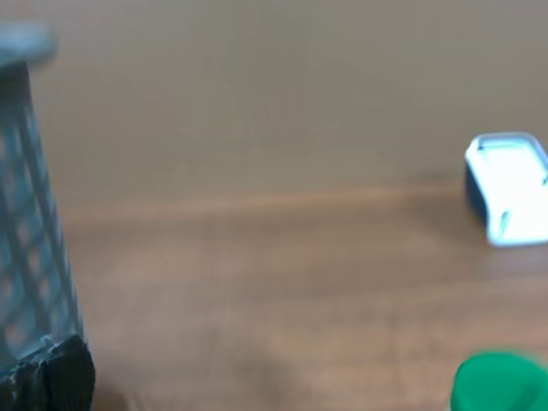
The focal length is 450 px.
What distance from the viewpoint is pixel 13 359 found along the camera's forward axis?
0.848 feet

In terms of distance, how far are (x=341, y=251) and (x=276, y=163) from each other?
0.189m

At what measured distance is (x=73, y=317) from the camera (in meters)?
0.327

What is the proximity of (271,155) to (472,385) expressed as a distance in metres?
0.455

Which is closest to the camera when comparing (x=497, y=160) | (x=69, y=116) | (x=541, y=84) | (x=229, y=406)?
(x=229, y=406)

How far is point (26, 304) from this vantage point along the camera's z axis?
0.272 meters

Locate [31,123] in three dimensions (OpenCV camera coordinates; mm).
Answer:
(-135, -46, 268)

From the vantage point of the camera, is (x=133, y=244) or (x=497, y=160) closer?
(x=497, y=160)

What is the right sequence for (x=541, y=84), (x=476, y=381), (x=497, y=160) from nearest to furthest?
(x=476, y=381)
(x=497, y=160)
(x=541, y=84)

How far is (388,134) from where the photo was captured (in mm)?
627

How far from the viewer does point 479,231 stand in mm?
534

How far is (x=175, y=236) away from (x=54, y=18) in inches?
12.11

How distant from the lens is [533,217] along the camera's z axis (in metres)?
0.479

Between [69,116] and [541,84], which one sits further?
[69,116]

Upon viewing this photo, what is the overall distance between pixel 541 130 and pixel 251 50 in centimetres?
42.6

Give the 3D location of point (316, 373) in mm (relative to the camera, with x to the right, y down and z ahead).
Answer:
(38, 144, 383)

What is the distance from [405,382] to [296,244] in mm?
234

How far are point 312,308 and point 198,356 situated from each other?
0.118 metres

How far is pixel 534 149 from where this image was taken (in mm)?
528

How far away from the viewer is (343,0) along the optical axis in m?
0.544

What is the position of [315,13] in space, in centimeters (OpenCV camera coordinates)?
(5.3, -24.1, 55.4)

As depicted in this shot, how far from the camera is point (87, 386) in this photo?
0.321ft

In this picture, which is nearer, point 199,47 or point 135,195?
point 199,47
